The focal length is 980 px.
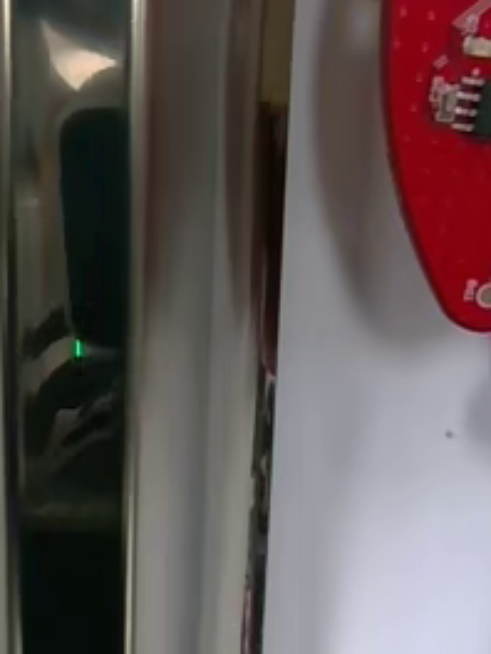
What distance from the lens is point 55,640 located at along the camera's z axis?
7.8 cm

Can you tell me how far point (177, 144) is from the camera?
0.08 metres

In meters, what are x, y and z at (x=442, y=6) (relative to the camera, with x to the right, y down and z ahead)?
(0.016, -0.026, 0.091)

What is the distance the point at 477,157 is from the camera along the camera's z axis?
9.3 cm

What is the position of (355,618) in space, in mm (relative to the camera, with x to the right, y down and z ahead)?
(13, 34, 114)

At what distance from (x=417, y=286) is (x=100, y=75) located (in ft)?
0.15

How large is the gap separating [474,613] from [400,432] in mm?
24

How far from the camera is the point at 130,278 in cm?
7.5

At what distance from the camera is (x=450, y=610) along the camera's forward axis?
0.11 metres

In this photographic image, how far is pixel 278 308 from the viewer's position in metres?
0.11

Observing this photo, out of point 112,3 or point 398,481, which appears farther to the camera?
point 398,481

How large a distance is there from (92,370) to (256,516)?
40mm

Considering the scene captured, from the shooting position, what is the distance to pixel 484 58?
92 millimetres

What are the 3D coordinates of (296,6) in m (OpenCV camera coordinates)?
(0.004, -0.031, 0.103)

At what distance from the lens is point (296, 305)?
0.11 m

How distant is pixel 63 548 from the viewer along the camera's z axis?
78 millimetres

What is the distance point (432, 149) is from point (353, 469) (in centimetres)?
3.6

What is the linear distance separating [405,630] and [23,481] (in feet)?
0.19
